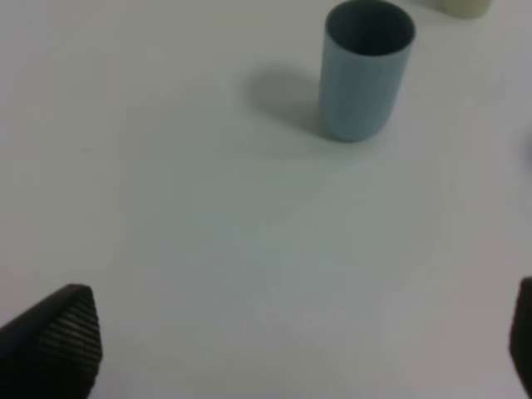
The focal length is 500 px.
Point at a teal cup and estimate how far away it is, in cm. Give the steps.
Pixel: (370, 33)
Opposite edges: (321, 66), (402, 74)
Size in pixels = sqrt((402 - 321)**2 + (74 - 66)**2) = 81 px
Real size ~ 6.1 cm
Depth = focal length * real size / size in pixels = 500 * 6.1 / 81 = 37.7 cm
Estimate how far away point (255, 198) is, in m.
0.388
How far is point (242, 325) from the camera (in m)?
0.321
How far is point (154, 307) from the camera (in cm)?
33.0
